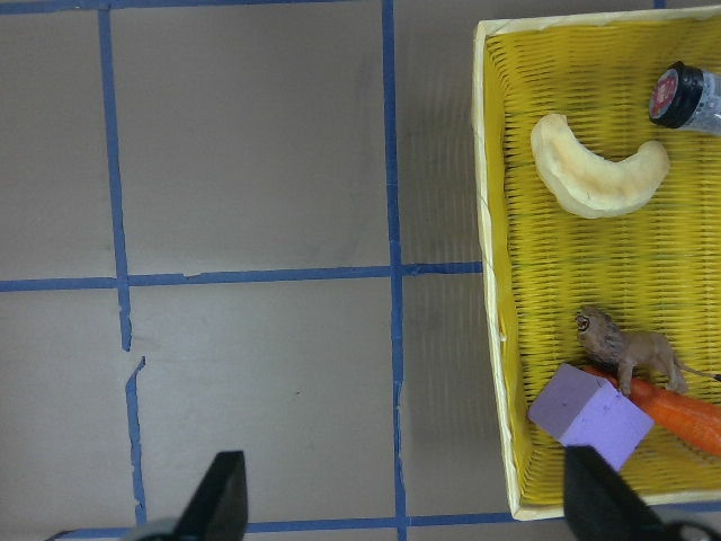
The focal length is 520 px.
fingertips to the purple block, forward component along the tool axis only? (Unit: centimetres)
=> 24.1
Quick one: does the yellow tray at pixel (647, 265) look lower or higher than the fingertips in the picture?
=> higher
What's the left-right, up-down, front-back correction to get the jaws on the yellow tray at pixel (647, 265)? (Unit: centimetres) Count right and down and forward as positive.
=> (23.4, -3.2, 30.4)
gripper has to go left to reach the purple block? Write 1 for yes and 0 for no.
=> 0
